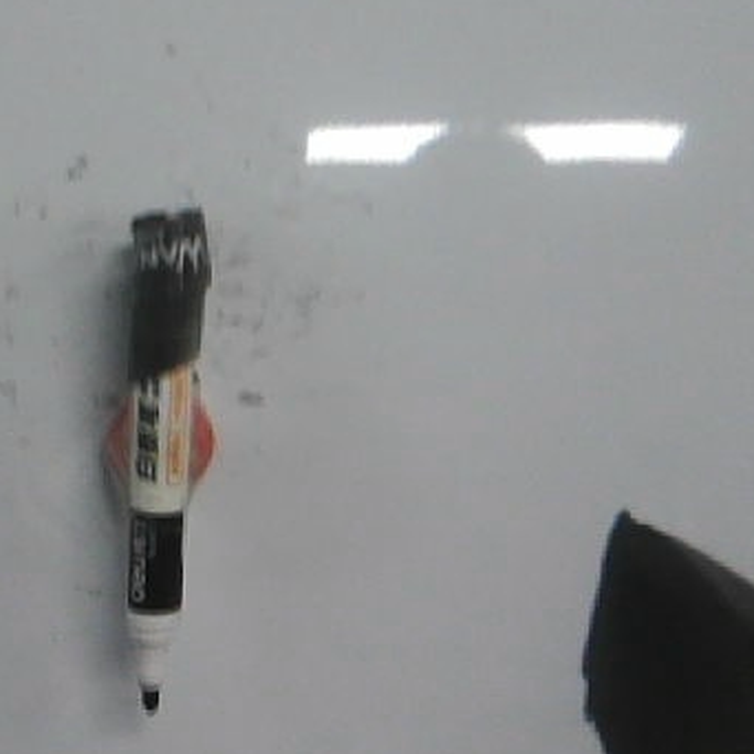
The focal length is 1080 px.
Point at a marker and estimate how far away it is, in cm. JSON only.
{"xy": [164, 435], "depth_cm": 28.4}
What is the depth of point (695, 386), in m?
0.31
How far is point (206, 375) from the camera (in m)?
0.31
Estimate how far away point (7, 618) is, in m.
0.32
